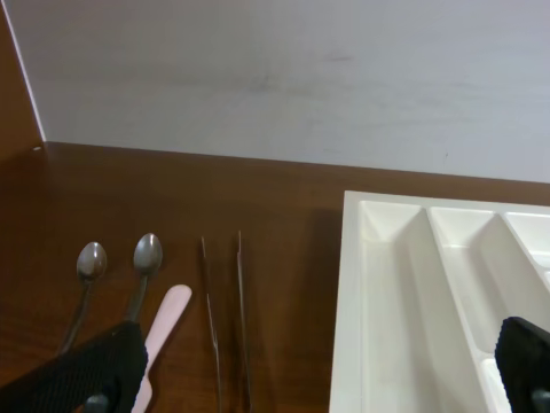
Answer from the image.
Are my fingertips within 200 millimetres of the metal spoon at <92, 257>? No.
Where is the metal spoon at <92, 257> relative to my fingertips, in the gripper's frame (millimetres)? Left: 228 millimetres, down: 131 millimetres and forward: 232 millimetres.
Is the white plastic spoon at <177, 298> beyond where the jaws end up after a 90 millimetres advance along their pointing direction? Yes.
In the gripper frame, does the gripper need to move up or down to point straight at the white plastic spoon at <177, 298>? Down.
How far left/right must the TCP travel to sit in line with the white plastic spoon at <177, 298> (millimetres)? Left: 133 millimetres.
